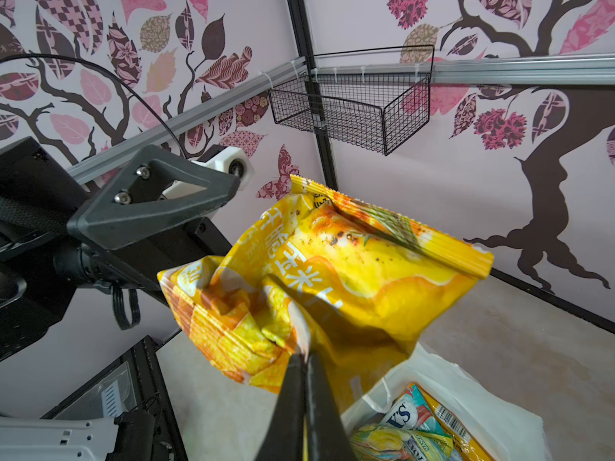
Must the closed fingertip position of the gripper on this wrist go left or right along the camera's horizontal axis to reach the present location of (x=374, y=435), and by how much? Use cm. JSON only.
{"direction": "right", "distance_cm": 9.4}

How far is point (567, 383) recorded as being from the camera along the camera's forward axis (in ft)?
1.49

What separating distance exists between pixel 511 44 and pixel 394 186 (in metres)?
0.40

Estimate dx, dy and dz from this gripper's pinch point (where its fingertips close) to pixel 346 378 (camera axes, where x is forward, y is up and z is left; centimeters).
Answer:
(0.5, -0.7, -1.7)

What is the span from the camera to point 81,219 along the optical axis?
5.37 inches

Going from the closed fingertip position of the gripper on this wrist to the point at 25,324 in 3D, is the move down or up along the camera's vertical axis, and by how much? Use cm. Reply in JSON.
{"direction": "down", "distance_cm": 2.0}

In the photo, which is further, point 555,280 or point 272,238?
point 555,280

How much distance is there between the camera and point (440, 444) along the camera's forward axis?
346 millimetres

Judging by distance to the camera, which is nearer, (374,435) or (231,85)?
(374,435)

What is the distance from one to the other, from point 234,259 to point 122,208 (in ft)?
0.23

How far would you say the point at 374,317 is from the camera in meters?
0.11

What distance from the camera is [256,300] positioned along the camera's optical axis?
0.418 feet

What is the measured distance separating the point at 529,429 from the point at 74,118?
76.5 centimetres

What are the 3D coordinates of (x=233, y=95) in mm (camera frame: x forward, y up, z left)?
(608, 306, 179)

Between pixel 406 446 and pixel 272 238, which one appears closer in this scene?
pixel 272 238

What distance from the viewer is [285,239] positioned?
0.14m

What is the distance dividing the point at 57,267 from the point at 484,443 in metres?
0.51

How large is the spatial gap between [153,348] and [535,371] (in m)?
0.85

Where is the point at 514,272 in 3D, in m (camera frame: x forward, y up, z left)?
(0.622, -0.093, -0.489)

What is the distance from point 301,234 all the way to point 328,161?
798 millimetres

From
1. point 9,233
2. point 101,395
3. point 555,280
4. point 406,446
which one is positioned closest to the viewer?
point 9,233

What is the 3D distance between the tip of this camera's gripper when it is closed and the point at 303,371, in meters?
0.01

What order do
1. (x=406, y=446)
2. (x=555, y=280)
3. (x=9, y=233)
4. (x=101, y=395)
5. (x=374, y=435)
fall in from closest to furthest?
(x=9, y=233) < (x=406, y=446) < (x=374, y=435) < (x=555, y=280) < (x=101, y=395)

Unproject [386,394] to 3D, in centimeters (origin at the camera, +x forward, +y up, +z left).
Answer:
(41.7, -23.9, -12.3)

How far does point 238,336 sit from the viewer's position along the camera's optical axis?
0.367 ft

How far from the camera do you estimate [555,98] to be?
409 millimetres

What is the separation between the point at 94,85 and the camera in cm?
47.6
